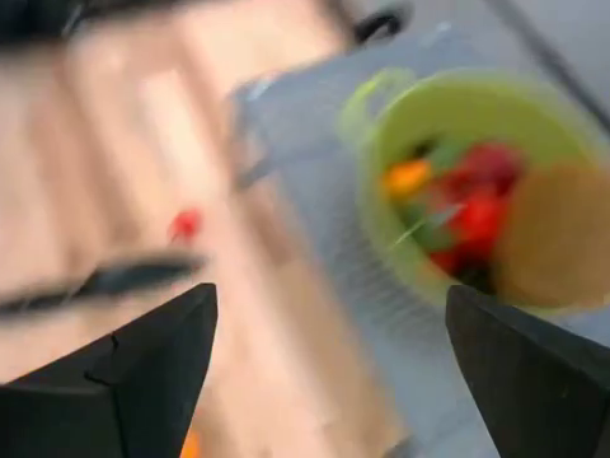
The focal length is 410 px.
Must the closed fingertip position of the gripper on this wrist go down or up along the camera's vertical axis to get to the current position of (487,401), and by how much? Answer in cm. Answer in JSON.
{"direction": "down", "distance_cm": 1.8}

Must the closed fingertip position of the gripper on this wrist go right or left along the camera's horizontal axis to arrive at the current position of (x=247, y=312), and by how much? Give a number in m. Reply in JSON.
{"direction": "left", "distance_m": 0.063}

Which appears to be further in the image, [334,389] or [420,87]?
[334,389]

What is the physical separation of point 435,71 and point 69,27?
0.412 m

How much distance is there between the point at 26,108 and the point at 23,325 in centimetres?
23.9

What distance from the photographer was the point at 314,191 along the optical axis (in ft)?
0.981

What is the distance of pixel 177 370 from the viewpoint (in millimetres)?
80

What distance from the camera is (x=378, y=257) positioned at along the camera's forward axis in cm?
28.7

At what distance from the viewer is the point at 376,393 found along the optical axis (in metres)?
0.382

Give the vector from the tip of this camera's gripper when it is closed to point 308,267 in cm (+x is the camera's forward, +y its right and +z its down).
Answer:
(30.9, -0.5, 2.0)

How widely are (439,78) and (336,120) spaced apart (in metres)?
0.088

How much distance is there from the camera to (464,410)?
0.255m

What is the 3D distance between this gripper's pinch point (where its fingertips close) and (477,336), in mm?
35

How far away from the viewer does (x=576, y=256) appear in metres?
0.218

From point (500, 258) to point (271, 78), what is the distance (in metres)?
0.217

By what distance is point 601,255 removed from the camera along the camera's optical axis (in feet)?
0.710

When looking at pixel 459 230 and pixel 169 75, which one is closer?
pixel 459 230

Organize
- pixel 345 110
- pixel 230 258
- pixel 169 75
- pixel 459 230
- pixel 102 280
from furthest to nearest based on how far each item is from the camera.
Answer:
pixel 169 75
pixel 230 258
pixel 102 280
pixel 345 110
pixel 459 230

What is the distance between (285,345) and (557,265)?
0.796 feet

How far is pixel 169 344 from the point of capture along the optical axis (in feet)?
0.249

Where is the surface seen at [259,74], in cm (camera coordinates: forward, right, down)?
(50.2, -5.5, -18.8)

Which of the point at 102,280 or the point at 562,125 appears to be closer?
the point at 562,125

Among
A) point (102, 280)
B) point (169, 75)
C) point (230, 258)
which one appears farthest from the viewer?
point (169, 75)

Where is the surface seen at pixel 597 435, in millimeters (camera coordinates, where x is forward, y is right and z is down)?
(61, 43, 30)

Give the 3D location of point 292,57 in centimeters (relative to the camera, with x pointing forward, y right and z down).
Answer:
(51.8, -1.5, -21.4)

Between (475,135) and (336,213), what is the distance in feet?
0.365

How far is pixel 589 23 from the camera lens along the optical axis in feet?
6.447
